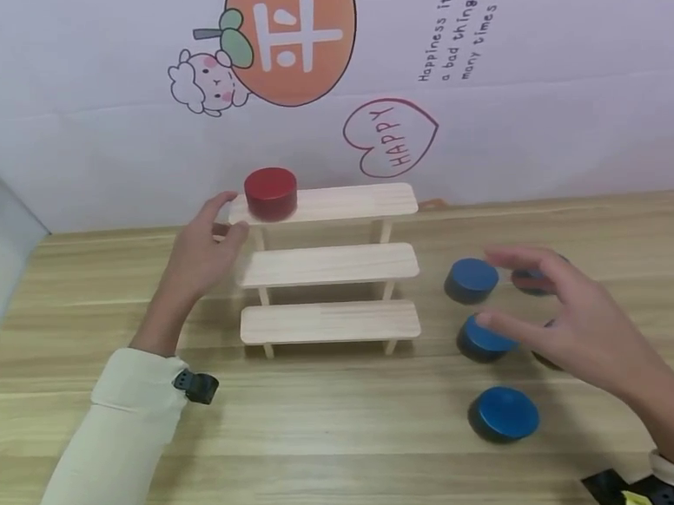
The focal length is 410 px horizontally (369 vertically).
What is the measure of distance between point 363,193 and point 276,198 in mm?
102

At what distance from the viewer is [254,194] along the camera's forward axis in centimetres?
42.2

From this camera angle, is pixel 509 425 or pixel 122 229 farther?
pixel 122 229

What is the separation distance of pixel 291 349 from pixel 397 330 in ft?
0.42

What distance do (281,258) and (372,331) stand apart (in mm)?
134

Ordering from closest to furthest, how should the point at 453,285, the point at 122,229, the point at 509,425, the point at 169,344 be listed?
the point at 169,344, the point at 509,425, the point at 453,285, the point at 122,229

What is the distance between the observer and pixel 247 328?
0.46 meters

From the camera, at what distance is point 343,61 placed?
0.44 m

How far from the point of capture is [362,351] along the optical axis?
0.51 meters

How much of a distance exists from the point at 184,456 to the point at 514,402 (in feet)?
1.12

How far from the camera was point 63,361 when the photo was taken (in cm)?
47.8

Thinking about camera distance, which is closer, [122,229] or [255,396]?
[255,396]

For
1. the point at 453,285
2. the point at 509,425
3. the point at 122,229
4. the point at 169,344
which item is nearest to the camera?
the point at 169,344

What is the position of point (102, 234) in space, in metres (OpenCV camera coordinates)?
(-0.369, -0.034, 0.603)

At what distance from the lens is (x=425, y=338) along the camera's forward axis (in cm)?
52.0

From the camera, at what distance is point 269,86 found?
1.478ft

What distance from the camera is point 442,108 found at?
0.62m

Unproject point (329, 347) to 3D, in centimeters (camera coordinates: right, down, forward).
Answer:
(-0.9, 13.0, 50.6)

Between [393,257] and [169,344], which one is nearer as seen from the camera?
[169,344]

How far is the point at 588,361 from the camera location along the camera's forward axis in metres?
0.32

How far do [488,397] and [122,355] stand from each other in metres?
0.36

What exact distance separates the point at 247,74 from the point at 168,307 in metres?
0.28

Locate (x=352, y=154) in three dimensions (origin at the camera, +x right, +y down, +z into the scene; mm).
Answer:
(18, -139, 554)
